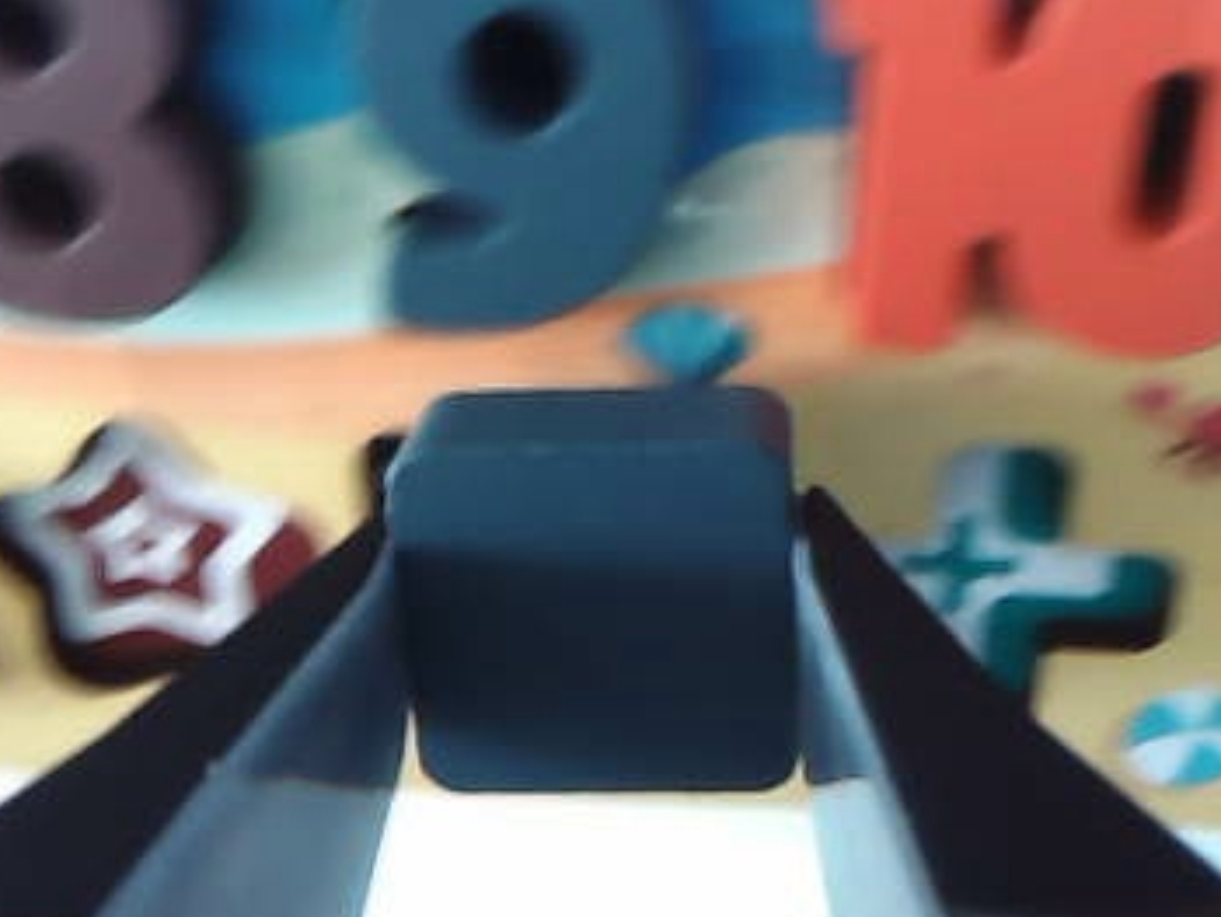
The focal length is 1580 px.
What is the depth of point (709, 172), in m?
0.142
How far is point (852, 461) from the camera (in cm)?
15.6
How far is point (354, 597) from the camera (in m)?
0.103
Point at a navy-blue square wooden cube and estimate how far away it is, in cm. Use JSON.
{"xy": [591, 542], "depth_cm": 11.4}
